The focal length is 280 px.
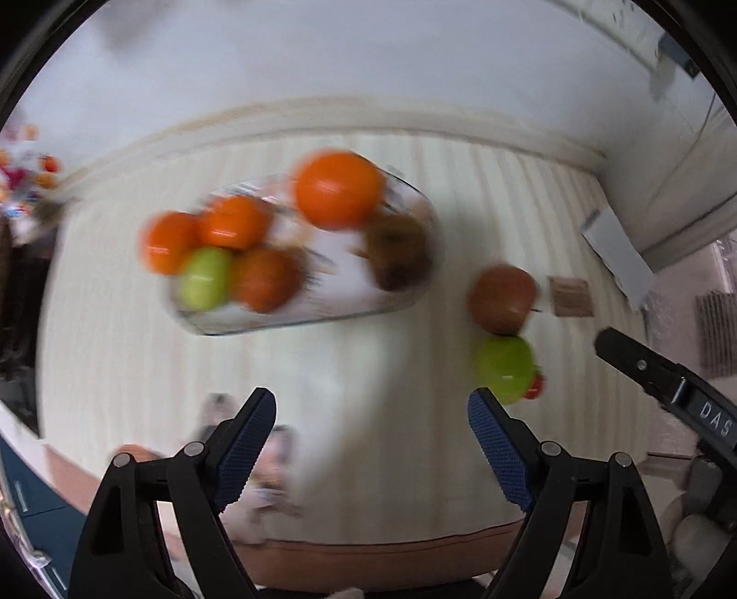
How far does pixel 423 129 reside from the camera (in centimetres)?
31.6

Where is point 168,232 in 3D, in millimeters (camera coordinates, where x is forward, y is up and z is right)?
(196, 71, -178)

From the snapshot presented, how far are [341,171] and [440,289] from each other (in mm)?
144

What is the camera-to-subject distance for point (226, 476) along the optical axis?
6.4 centimetres

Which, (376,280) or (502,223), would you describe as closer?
(376,280)

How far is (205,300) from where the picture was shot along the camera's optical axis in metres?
0.207

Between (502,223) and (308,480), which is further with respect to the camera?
(502,223)

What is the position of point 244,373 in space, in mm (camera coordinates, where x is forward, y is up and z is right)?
(241, -57, -118)

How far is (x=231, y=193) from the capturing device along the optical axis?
10.27 inches

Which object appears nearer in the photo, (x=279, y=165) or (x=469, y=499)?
(x=469, y=499)

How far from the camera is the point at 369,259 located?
0.209 metres

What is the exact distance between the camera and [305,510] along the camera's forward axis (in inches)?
8.33

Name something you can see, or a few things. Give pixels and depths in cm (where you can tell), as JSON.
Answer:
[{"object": "red-brown apple", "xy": [502, 297], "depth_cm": 21.4}, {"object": "green apple", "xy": [505, 369], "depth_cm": 20.9}, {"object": "glass fruit plate", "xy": [406, 295]}]

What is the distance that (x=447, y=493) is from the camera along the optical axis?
0.221 meters

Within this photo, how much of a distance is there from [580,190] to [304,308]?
44.1 centimetres

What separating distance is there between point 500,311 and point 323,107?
310mm

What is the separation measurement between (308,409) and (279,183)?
228mm

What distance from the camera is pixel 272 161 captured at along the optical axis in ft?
0.993
